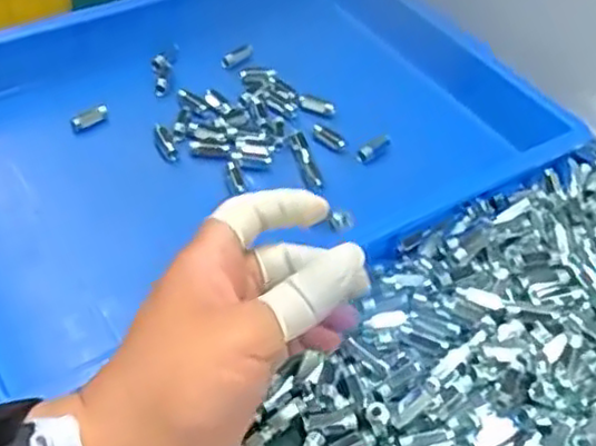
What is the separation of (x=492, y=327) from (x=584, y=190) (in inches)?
5.91

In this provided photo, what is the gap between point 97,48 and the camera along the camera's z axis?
21.44 inches

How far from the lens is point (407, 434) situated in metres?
0.380

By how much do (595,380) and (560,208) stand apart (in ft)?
0.438

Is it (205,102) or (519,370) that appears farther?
(205,102)

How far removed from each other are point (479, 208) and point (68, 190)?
270 mm

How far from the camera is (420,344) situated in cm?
40.3

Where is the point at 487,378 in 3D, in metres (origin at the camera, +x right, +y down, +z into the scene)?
(0.096, 0.080, 0.382)

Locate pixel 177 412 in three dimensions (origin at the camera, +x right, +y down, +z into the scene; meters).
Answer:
(-0.043, 0.067, 0.255)

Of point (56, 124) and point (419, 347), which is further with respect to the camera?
point (56, 124)

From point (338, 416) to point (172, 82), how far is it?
0.967 ft

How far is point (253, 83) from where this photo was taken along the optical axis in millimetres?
558

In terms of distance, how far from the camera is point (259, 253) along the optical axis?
0.347 meters

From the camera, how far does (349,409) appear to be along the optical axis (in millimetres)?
388

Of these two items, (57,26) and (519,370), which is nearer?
(519,370)

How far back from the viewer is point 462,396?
38.2 centimetres

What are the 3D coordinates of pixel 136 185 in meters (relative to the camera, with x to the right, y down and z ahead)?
(-0.111, -0.026, 0.492)

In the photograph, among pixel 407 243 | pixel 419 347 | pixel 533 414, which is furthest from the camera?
pixel 407 243

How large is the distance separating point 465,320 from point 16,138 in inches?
12.77

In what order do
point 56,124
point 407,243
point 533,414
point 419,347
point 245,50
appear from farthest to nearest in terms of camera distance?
point 245,50, point 56,124, point 407,243, point 419,347, point 533,414

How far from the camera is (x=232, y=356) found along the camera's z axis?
0.867 ft

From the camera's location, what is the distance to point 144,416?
25.5 centimetres

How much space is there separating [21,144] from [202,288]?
0.876 feet
